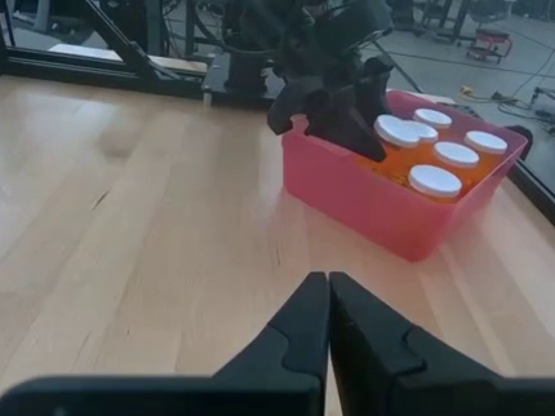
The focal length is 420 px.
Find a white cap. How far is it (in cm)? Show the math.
Pixel: (433, 180)
Edges: (409, 173), (459, 189)
Size in the image = sqrt((459 - 409)^2 + (189 - 173)^2) = 52 px
Actual size: about 4.5 cm
Depth = focal length * actual size / size in the image = 420 * 4.5 / 52 = 36.3 cm
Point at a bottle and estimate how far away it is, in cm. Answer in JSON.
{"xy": [489, 146], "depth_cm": 45.2}
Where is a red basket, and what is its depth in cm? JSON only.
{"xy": [393, 213], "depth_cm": 36.8}
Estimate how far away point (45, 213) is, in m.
0.36
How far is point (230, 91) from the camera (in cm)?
62.0
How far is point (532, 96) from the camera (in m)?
3.86
